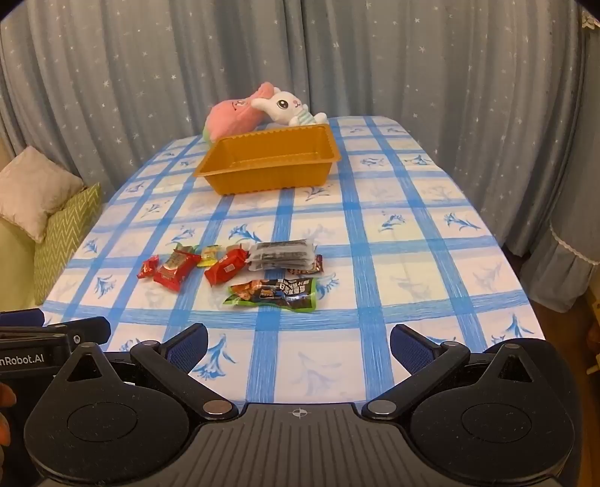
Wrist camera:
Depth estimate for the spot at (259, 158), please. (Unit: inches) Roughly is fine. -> 25 inches.
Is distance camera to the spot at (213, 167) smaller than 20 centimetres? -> Nope.
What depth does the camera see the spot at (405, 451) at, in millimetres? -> 41 millimetres.
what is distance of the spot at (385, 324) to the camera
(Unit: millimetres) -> 291 millimetres.
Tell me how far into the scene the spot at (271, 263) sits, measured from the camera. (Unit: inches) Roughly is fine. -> 13 inches.
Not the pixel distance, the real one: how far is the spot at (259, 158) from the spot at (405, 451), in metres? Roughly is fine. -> 0.66 metres.
